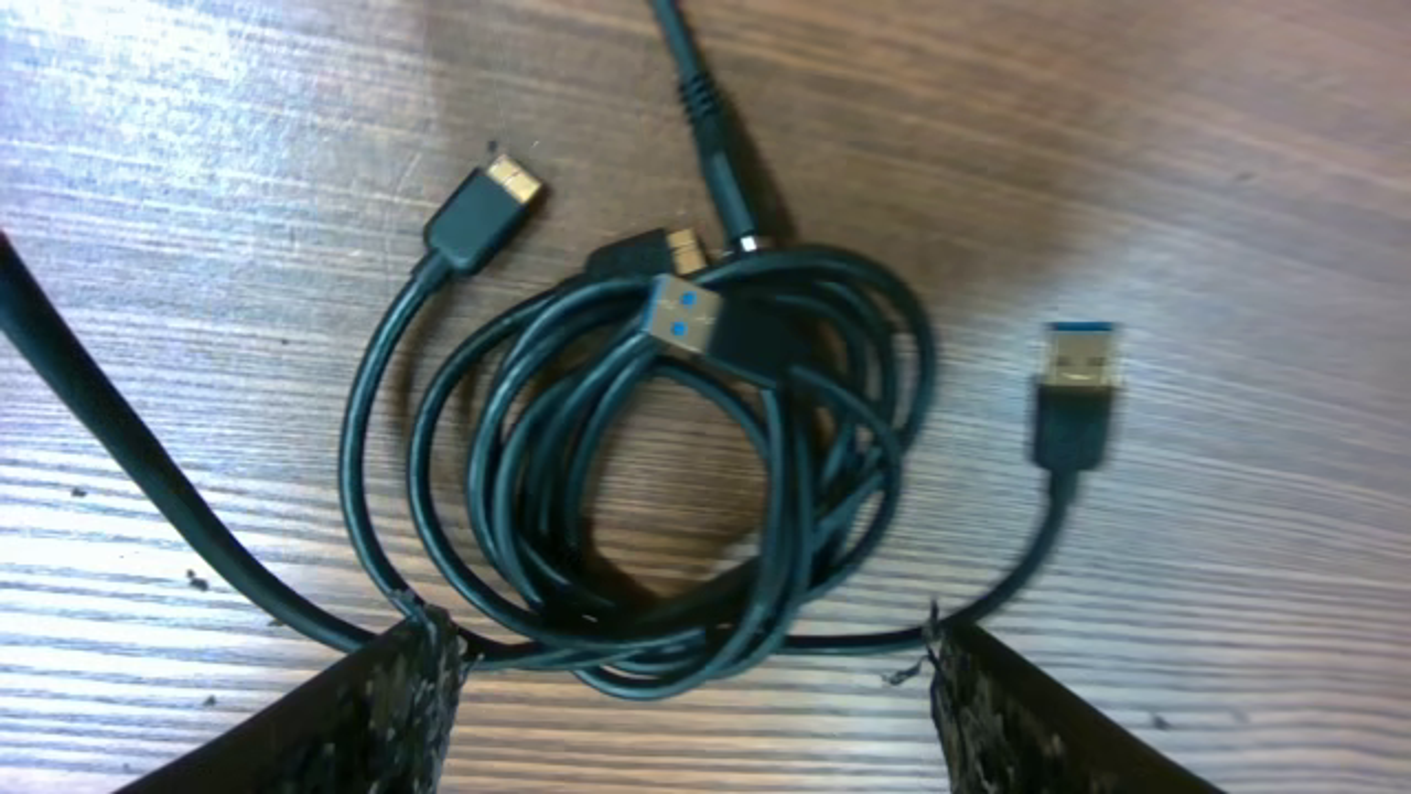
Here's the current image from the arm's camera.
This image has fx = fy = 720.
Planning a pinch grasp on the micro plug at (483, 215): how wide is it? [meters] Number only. 0.015
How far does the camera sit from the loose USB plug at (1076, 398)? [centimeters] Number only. 20.8
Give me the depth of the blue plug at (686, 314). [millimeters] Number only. 138
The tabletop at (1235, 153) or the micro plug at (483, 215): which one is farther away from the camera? tabletop
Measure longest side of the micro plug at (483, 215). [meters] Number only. 0.027
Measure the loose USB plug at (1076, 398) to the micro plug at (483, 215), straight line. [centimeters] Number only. 17.0
